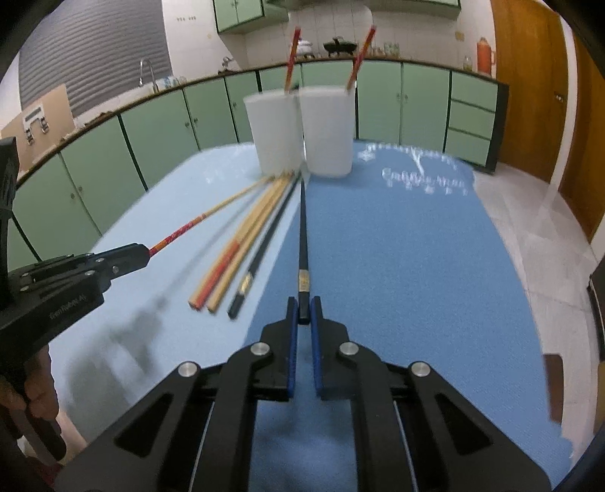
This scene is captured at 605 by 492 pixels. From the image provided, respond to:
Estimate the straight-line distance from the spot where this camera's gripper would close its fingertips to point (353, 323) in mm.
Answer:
48

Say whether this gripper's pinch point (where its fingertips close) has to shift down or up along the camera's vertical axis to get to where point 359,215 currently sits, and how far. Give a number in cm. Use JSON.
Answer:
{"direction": "up", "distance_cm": 7.2}

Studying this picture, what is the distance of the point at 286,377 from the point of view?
0.217 feet

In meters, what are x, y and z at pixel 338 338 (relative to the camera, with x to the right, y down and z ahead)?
(0.014, 0.036, 0.087)

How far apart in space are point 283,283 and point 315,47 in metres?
2.52

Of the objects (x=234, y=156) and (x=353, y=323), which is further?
(x=234, y=156)

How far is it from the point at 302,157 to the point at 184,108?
1485 millimetres

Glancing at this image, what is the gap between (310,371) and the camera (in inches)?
5.29

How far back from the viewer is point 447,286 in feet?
0.55

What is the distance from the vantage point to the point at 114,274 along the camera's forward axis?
123 mm

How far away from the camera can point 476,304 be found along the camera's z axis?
0.15 meters

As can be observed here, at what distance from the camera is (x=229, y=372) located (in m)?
0.06

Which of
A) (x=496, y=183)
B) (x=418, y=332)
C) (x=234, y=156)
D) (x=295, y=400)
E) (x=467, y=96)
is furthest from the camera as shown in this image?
(x=496, y=183)

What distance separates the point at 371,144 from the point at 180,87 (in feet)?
4.97

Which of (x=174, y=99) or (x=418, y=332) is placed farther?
(x=174, y=99)

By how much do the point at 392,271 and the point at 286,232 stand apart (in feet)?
0.37

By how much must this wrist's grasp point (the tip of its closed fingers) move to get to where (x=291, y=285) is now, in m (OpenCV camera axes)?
(-0.011, -0.006, 0.059)

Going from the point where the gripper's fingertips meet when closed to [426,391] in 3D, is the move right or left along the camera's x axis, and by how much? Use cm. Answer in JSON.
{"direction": "right", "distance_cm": 3.5}

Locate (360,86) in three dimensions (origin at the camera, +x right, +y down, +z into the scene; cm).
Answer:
(44.7, -125.0, 144.9)

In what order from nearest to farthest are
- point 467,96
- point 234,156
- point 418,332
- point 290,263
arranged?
point 418,332
point 290,263
point 234,156
point 467,96

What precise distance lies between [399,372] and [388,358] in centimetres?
7.7

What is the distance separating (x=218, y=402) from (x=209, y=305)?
13.3 cm

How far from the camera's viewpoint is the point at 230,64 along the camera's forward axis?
73.70 inches

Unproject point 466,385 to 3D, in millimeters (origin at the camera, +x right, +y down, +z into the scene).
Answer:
(110, 93, 106)

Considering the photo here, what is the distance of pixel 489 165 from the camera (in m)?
1.30

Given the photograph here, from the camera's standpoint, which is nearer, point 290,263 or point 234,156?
point 290,263

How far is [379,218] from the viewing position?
24.0 cm
